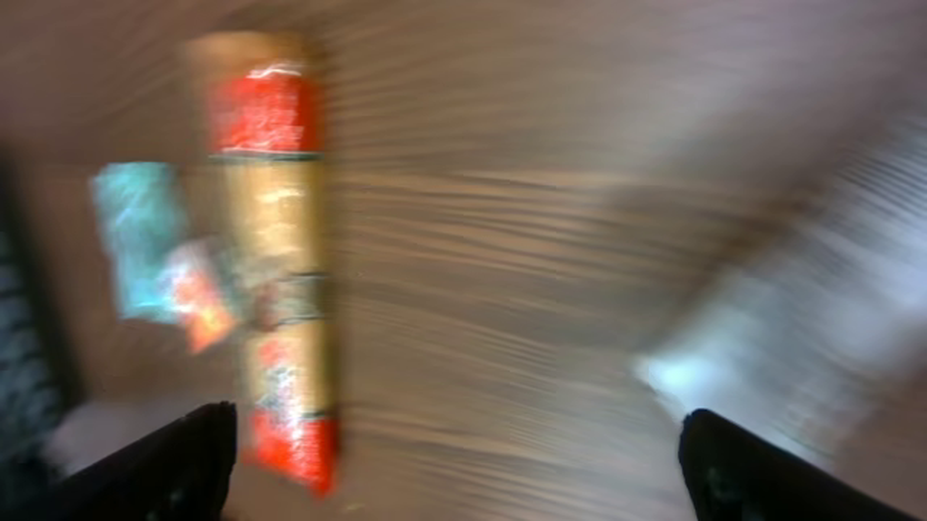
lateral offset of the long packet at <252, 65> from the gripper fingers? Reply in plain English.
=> The sideways correction needed to align the end effector with the long packet at <252, 65> is 11.8cm left.
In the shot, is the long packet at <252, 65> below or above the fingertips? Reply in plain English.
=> In the shot, the long packet at <252, 65> is above the fingertips.
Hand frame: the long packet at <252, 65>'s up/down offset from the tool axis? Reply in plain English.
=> In the gripper frame, the vertical correction needed to align with the long packet at <252, 65> is 6.1cm up.
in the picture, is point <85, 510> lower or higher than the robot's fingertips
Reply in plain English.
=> In the picture, point <85, 510> appears lower than the robot's fingertips.
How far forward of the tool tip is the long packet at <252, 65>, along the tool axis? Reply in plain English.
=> To be level with the long packet at <252, 65>, the gripper must still advance 21.1cm.
